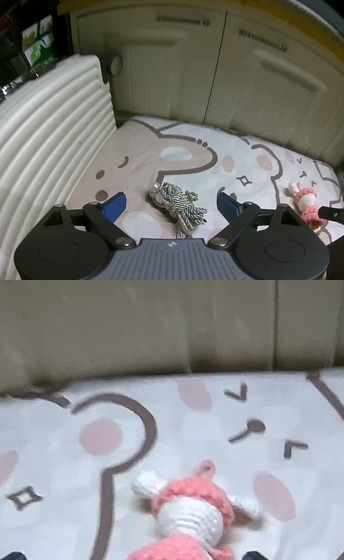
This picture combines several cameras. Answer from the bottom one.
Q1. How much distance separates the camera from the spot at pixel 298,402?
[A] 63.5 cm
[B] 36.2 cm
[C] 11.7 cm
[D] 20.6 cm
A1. B

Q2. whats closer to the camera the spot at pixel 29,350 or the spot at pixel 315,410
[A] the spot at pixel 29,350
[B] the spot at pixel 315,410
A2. B

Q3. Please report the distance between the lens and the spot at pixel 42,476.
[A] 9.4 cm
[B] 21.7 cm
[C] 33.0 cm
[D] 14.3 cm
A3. C

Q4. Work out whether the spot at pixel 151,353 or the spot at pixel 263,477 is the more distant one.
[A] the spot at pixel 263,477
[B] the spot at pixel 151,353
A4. B

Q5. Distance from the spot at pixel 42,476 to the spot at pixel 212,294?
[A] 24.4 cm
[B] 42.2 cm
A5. A

